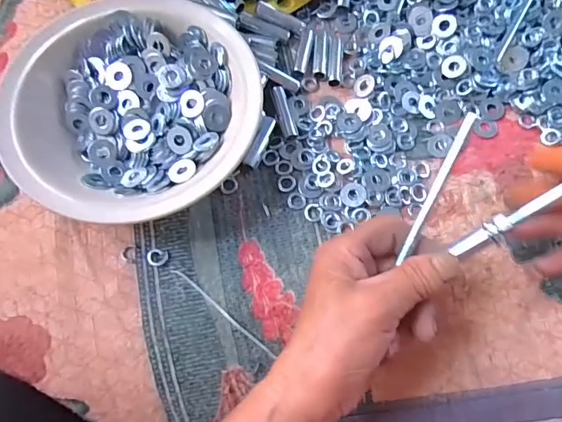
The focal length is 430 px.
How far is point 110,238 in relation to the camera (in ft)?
1.00

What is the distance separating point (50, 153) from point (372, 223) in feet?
0.71

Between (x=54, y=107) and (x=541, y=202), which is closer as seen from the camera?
(x=541, y=202)

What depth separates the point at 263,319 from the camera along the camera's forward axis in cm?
29.2

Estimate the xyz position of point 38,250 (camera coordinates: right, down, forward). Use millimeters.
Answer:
(-166, 27, 300)

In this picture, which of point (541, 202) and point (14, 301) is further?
point (14, 301)

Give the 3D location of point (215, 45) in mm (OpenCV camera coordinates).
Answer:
(-47, -120, 312)

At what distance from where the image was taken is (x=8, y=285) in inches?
11.57

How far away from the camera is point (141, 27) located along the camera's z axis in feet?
1.02

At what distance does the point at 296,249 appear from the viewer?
0.990 ft

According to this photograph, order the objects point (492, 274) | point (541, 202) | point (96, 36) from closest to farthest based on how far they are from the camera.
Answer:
point (541, 202)
point (492, 274)
point (96, 36)

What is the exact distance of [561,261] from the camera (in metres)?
0.27

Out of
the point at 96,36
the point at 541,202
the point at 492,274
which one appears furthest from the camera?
the point at 96,36

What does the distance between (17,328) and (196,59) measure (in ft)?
0.71

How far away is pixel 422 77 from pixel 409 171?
0.08m

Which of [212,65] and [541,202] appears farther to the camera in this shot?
[212,65]

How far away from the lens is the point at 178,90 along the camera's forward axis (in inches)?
12.05

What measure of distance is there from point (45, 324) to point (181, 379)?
0.316 feet

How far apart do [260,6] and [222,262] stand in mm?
206

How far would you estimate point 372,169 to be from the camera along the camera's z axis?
0.32 m

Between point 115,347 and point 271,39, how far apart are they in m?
0.26

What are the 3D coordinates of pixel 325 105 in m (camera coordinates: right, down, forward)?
(0.035, -0.084, 0.338)

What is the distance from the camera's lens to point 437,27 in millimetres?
338
